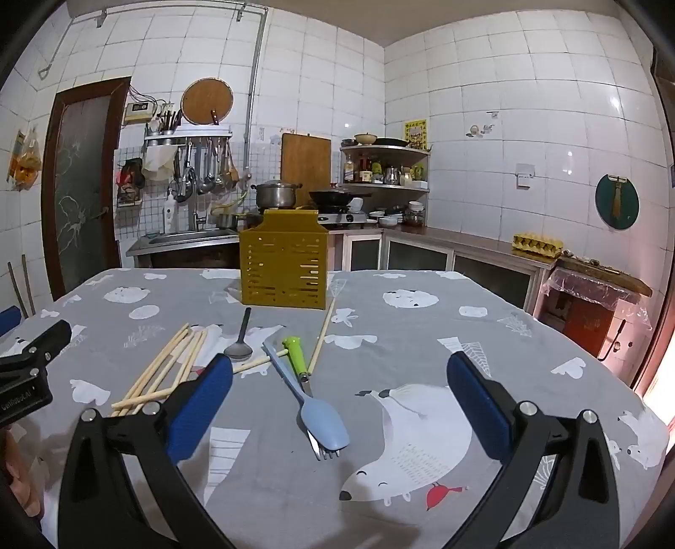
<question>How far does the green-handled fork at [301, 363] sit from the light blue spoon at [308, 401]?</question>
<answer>6.7 centimetres</answer>
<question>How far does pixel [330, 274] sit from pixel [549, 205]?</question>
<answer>157.8 centimetres</answer>
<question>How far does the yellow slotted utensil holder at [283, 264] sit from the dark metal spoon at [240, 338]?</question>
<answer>15.1 centimetres</answer>
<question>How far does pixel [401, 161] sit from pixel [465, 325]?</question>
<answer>199.8 centimetres</answer>
